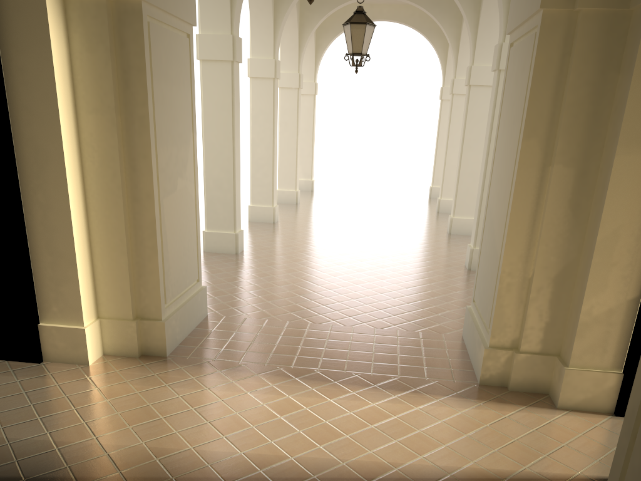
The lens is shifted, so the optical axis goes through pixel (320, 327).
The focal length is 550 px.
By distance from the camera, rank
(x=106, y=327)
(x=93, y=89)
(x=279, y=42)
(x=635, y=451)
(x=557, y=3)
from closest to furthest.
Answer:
(x=635, y=451) < (x=557, y=3) < (x=93, y=89) < (x=106, y=327) < (x=279, y=42)

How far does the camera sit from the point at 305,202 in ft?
61.6

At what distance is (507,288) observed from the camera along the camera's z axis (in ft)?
18.3

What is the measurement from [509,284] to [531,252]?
380mm

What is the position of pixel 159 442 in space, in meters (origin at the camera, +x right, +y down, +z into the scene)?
(-1.36, 0.97, 4.63)

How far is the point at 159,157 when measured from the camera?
576cm

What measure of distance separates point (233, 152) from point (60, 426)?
719 centimetres

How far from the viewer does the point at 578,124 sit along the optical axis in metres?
4.91

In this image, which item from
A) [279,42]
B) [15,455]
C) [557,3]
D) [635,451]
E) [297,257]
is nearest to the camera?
[635,451]

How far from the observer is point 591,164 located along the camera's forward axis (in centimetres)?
500

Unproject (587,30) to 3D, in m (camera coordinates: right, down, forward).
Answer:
(2.26, -2.52, 4.65)

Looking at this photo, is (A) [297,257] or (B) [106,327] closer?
(B) [106,327]

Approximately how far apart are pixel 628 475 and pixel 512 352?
3308 mm

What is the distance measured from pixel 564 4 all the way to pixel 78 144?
183 inches

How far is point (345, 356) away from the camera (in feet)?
21.3

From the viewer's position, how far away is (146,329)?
6.19 meters

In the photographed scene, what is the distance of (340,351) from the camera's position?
6.65 meters

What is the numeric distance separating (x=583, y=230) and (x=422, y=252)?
695 centimetres

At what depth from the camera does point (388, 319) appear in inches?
307

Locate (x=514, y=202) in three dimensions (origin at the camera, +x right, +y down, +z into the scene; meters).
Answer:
(1.87, -1.21, 5.29)

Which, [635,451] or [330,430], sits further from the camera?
[330,430]

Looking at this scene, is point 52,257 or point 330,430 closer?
point 330,430

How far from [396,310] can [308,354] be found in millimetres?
2185
